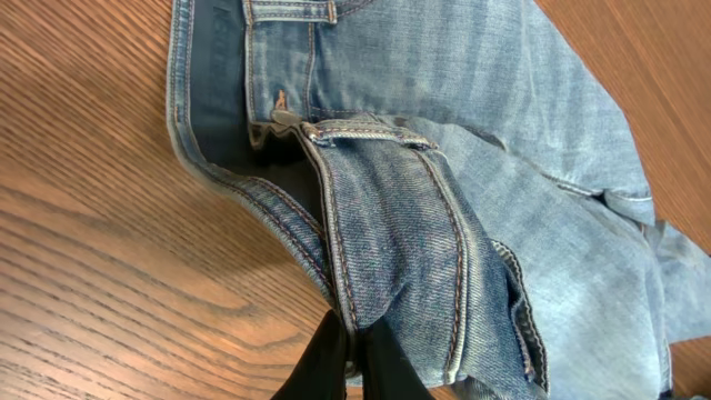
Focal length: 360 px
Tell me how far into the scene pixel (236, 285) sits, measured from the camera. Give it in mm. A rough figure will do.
About 215 mm
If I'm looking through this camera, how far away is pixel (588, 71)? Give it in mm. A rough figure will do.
About 311 mm
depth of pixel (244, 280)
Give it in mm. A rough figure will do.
About 217 mm
